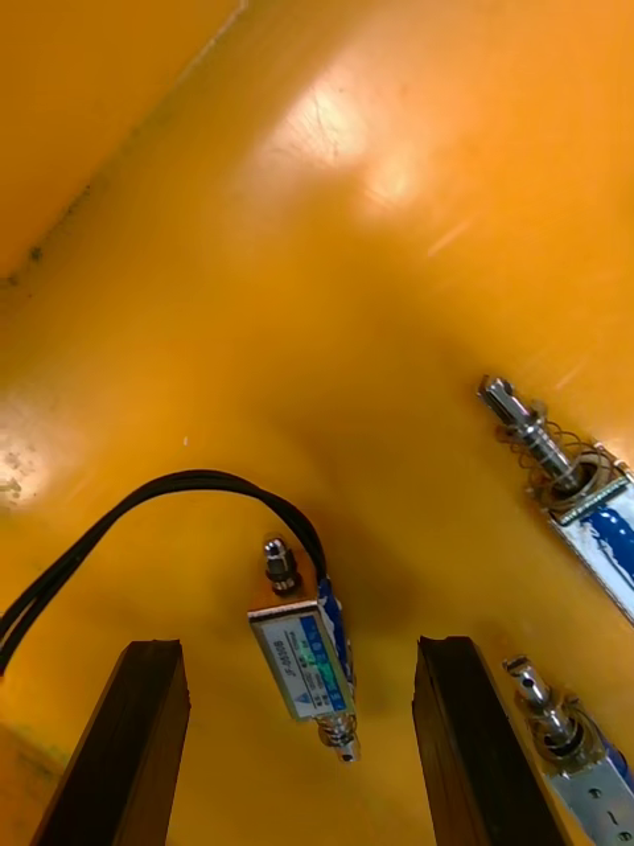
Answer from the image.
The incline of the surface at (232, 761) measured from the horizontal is 0°.
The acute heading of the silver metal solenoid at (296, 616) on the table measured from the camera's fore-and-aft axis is 18°.
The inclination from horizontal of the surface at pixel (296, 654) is 4°.
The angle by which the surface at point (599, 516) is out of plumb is 85°.
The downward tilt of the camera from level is 70°.
